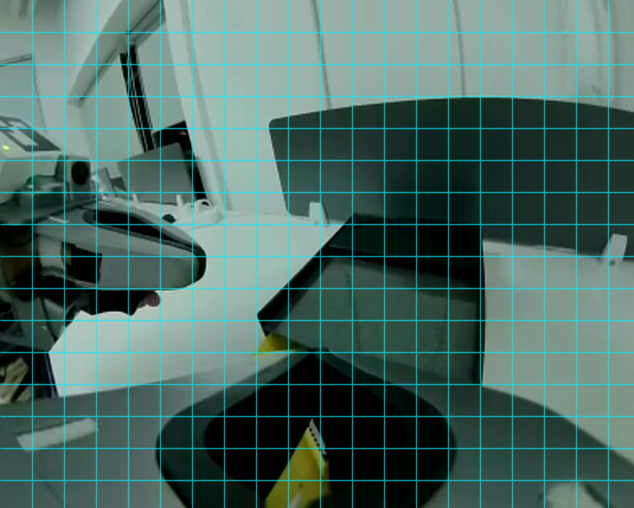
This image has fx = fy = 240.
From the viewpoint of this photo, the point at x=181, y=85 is 664 mm away.
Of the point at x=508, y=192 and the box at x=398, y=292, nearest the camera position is the box at x=398, y=292.
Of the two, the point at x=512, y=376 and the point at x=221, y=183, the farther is the point at x=221, y=183.
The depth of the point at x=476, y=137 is 314 mm.
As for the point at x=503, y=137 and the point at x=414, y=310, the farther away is the point at x=503, y=137.
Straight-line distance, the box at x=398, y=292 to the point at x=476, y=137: 274 mm.
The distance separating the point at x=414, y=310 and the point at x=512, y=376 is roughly 134 mm.
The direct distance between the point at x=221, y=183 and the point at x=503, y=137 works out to 831 mm.
